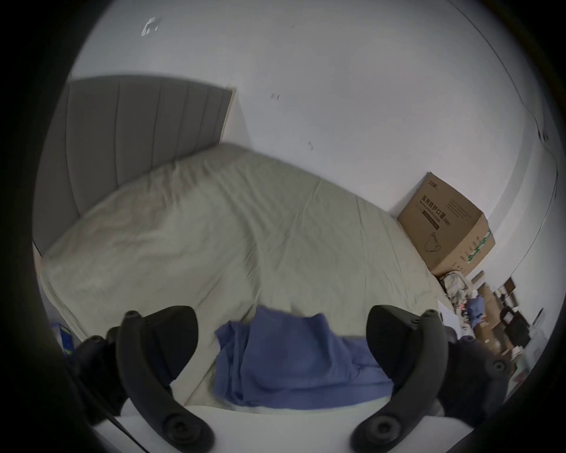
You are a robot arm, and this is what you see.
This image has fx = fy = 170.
Input: depth from camera for the spot at [186, 100]
I need it in cm. Roughly is fine. Answer in JSON.
Output: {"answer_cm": 45}
Input: How far from the camera would you say the spot at [142, 276] is, in cm? Roughly is fine. Answer in JSON.
Output: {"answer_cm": 22}
Input: Depth-wise, the spot at [150, 260] or the spot at [337, 369]: which comes first? Answer in JSON.
Output: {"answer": "spot at [337, 369]"}
